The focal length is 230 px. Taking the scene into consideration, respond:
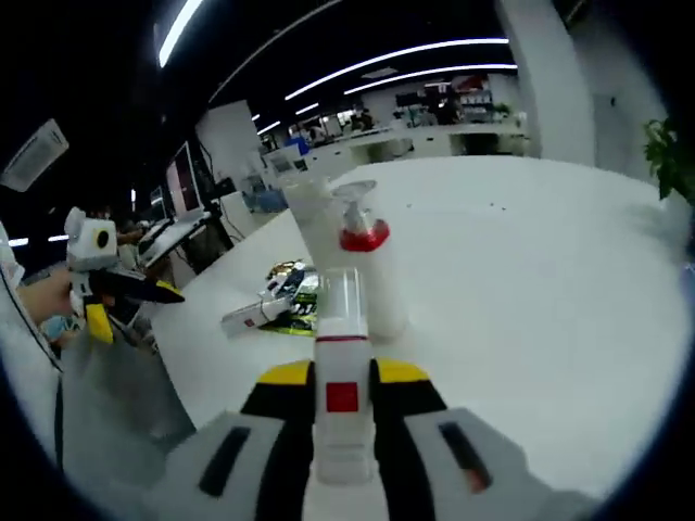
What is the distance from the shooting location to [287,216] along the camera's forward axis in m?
0.743

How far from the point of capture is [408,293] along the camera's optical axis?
0.955 ft

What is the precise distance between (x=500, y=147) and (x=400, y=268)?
295.4 centimetres

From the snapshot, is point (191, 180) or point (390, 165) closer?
point (191, 180)

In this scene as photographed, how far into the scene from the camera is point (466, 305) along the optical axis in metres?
0.241

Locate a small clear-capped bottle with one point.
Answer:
[341, 358]

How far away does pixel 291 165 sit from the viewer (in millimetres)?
3263

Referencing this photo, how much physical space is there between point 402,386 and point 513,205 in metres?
0.493

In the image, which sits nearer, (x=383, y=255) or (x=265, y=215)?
(x=383, y=255)

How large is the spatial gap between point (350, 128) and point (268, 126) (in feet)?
6.716

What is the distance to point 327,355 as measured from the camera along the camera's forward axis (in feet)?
0.325

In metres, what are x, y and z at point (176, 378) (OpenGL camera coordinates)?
(-0.274, -0.194, -0.254)

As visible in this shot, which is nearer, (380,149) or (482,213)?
(482,213)

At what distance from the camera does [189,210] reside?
63.6cm

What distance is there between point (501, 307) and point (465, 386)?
0.109m

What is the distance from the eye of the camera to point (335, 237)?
0.207 metres

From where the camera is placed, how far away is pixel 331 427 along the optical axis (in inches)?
3.41

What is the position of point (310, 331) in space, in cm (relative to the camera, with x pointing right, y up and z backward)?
(-4.6, -9.4, -28.2)
